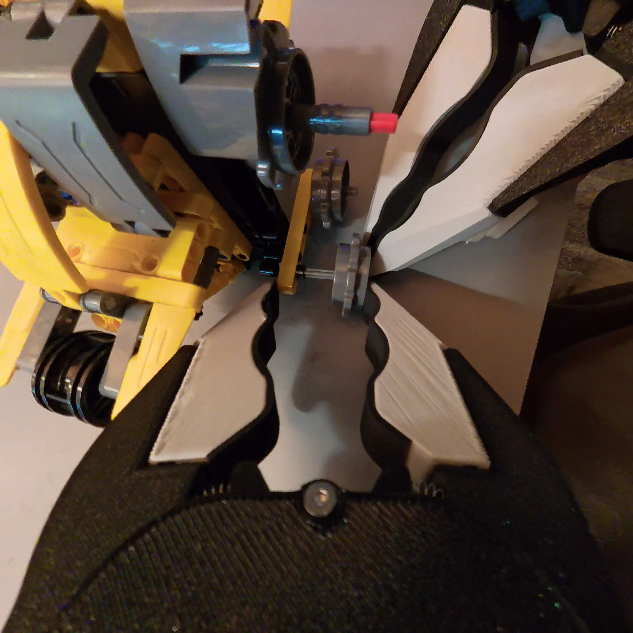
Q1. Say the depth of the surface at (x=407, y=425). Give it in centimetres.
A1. 6.9 cm.

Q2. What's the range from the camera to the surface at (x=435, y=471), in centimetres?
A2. 6.1 cm.

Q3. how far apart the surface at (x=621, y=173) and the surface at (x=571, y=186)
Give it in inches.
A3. 46.5 in.

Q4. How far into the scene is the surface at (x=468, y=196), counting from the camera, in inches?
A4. 4.0 in.

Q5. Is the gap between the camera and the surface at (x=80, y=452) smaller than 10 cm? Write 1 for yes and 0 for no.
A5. 0

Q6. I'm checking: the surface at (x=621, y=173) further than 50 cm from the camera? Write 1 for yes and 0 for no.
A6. 1

